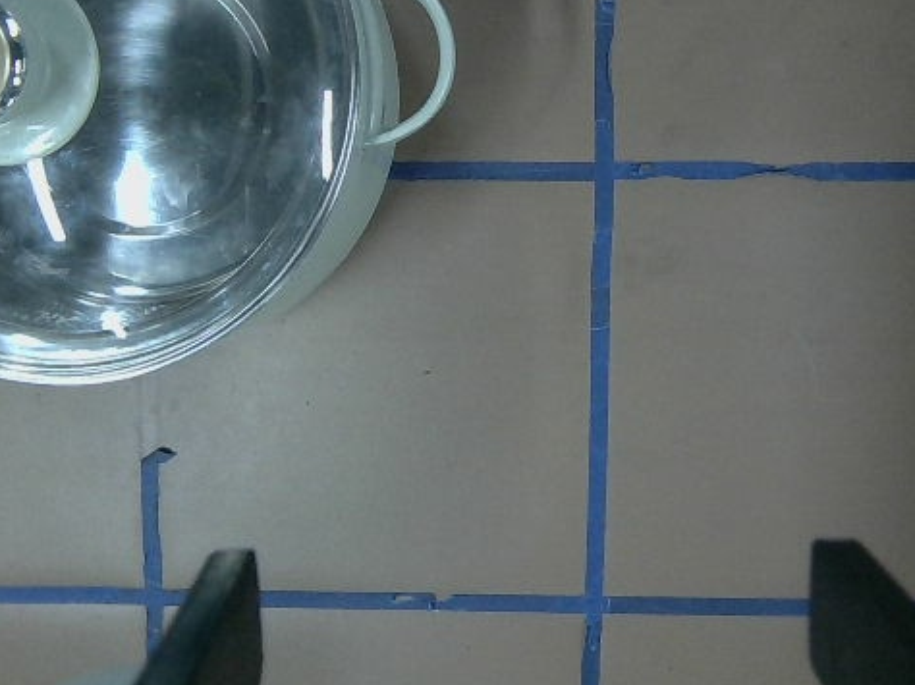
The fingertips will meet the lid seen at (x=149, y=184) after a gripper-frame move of 15 centimeters left, 6 centimeters up and 23 centimeters forward.
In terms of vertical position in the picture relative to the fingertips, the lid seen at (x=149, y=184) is further up.
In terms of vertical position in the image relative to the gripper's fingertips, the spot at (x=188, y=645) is further down.
